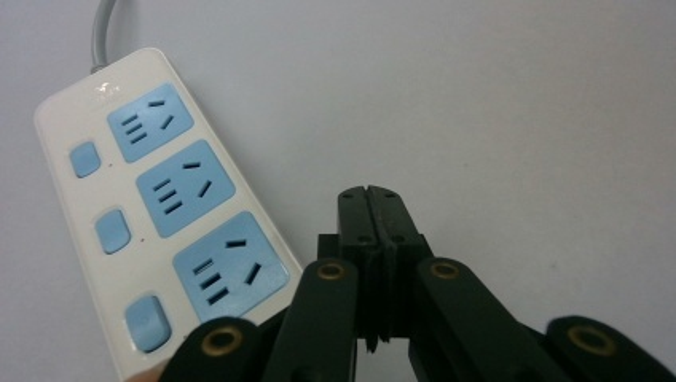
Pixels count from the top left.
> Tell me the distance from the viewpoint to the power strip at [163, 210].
It's 5.5 inches away.
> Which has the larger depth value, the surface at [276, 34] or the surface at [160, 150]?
The surface at [276, 34] is farther.
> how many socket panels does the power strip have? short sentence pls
The power strip has three socket panels.
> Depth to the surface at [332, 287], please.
Depth: 2.6 inches.
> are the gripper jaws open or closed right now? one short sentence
The gripper jaws are closed together.
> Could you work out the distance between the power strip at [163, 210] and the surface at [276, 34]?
I'd say 5.4 inches.
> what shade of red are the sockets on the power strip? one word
Blue
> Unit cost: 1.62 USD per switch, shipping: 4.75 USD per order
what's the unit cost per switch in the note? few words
1.62 USD per switch
